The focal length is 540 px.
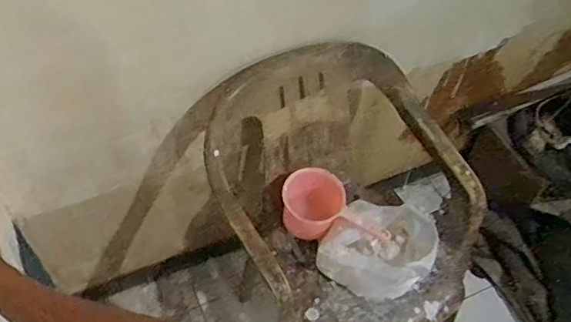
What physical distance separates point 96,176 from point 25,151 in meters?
0.182

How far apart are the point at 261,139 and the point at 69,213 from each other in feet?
1.808

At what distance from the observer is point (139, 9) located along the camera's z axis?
99.8 centimetres

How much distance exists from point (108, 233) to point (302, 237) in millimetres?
556

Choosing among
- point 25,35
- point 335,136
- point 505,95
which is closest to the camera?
point 25,35

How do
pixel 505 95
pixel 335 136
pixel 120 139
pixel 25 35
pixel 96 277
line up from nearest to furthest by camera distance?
pixel 25 35, pixel 120 139, pixel 335 136, pixel 96 277, pixel 505 95

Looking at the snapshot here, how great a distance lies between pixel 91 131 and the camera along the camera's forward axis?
1.179m

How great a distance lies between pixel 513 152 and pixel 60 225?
1647 millimetres

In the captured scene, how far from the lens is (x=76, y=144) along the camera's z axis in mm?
1164

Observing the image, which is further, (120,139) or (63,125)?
(120,139)

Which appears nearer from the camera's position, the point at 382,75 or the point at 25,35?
the point at 25,35

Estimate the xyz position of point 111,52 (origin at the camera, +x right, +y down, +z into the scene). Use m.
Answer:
(-0.342, -0.213, 1.066)

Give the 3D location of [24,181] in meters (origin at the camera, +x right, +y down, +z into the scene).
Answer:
(-0.538, 0.042, 1.115)

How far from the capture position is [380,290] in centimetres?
124.2

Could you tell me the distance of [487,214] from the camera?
1.692 m

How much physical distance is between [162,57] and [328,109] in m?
0.416

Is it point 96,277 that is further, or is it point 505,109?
point 505,109

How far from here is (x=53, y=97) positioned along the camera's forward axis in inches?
42.24

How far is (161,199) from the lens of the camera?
61.00 inches

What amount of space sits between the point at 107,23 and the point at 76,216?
2.021ft

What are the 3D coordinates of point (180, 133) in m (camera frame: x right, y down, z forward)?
(-0.265, -0.069, 1.364)

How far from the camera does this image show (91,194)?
124.0 cm

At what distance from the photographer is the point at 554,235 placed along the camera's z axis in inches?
70.75
